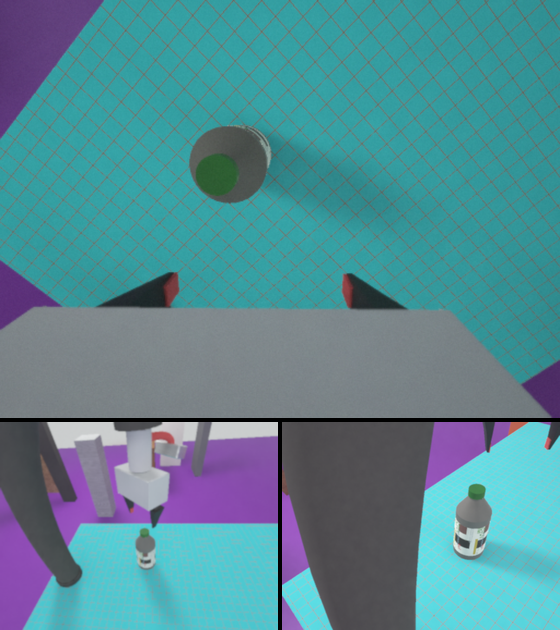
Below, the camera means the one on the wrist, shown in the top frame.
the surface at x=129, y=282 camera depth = 43.2 centimeters
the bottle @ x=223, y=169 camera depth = 22.0 centimeters
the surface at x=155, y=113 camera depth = 36.8 centimeters
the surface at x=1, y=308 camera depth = 125.2 centimeters
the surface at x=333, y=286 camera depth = 43.1 centimeters
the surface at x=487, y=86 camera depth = 35.7 centimeters
